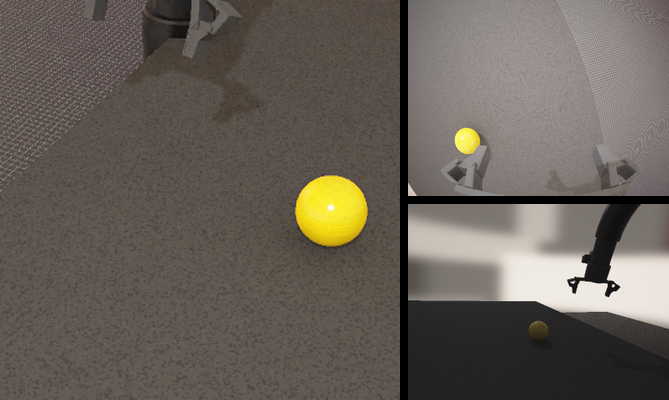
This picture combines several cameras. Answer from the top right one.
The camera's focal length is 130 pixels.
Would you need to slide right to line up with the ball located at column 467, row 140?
no
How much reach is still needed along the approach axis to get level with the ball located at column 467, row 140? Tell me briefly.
The ball located at column 467, row 140: 7.7 centimeters.
